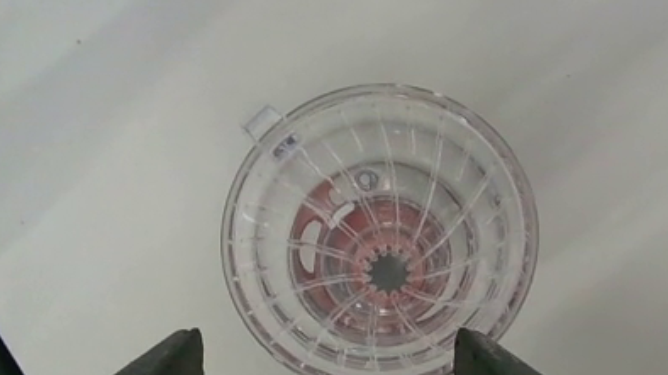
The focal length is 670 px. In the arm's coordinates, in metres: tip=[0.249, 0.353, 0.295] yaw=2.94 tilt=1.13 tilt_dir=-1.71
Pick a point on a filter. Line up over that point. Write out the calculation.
Filter: at (382, 229)
Where the gripper would land: (356, 371)
Offset right in the picture ≈ 0.006 m
Offset up in the picture ≈ 0.064 m
Picture right, in the arm's axes = (cos(yaw), sin(yaw)) = (cos(2.94), sin(2.94)) = (-0.980, 0.200)
Picture up, in the arm's axes = (-sin(yaw), cos(yaw)) = (-0.200, -0.980)
Move = offset right · picture right + offset up · picture up = 0.006 · (-0.980, 0.200) + 0.064 · (-0.200, -0.980) = (-0.019, -0.062) m
Target = tip + move = (0.249, 0.353) + (-0.019, -0.062) = (0.230, 0.291) m
Distance to move = √((-0.019)² + (-0.062)²) = 0.065 m
Lined up already (within 0.02 m)? 0.065 ≥ 0.02, so no
